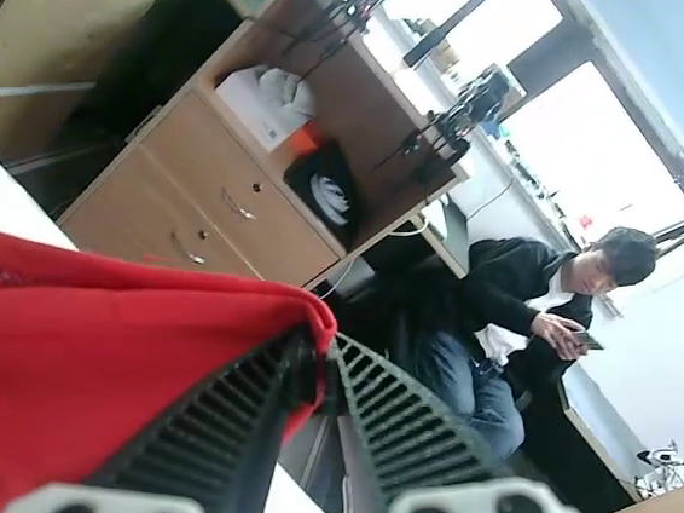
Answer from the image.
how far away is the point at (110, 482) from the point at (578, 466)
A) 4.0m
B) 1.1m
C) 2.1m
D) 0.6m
C)

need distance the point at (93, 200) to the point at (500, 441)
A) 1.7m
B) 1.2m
B)

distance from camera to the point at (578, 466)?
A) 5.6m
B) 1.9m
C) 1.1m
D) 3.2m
B)

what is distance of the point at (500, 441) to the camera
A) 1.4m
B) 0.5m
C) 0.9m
A)

